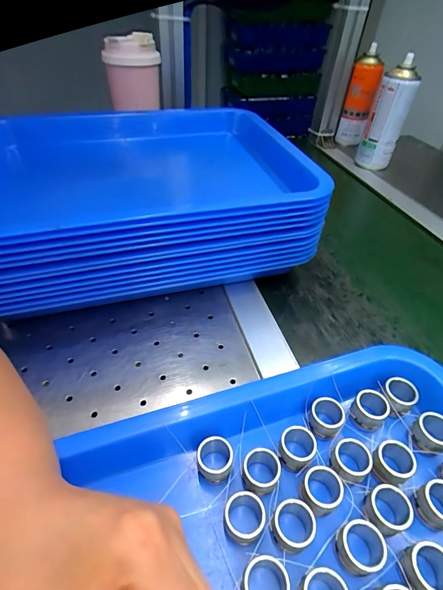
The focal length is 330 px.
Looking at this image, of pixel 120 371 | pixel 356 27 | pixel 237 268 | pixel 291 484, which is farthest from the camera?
pixel 356 27

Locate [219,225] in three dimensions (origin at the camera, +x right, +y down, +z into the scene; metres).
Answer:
(-0.002, -0.063, 0.303)

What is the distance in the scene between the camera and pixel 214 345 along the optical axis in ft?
1.056

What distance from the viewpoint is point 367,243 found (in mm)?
473

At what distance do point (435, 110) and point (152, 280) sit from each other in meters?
1.590

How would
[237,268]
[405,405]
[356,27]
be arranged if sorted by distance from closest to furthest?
[405,405]
[237,268]
[356,27]

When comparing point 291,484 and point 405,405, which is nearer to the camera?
point 291,484

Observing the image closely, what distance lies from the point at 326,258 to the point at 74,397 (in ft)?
1.087

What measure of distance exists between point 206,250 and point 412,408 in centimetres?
21.8

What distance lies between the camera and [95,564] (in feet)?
0.362

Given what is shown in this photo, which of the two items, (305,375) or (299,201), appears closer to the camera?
(305,375)

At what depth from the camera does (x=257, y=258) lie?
34.4 centimetres

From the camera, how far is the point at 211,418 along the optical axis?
0.244 meters

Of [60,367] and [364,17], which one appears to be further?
[364,17]

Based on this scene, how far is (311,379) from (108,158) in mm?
430

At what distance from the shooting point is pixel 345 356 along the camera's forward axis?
27.8 cm

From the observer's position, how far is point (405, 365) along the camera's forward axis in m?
0.270

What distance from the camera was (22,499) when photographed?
0.136 m

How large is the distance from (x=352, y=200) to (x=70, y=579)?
0.708 meters

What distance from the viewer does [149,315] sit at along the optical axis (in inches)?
13.73

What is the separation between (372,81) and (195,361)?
2.254 ft

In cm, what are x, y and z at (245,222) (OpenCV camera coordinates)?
(2.3, -6.7, 30.9)

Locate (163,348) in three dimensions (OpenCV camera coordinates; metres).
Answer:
(-0.056, 0.051, 0.319)
